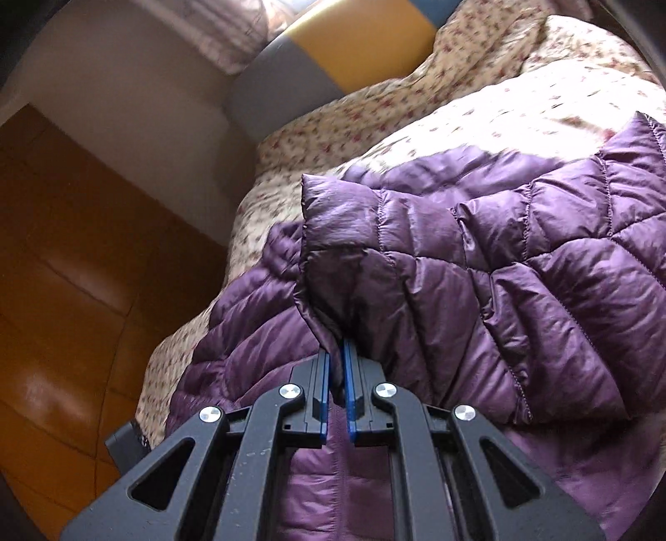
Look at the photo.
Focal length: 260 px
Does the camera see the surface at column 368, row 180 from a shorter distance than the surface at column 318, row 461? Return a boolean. False
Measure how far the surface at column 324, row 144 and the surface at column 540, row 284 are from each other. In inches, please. 29.8 in
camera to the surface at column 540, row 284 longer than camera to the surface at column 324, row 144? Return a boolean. False
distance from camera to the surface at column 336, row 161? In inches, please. 29.1 in
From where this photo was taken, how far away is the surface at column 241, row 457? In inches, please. 2.0 in
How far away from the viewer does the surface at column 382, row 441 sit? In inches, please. 2.5 in
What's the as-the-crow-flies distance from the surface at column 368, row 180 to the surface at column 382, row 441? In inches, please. 9.3 in
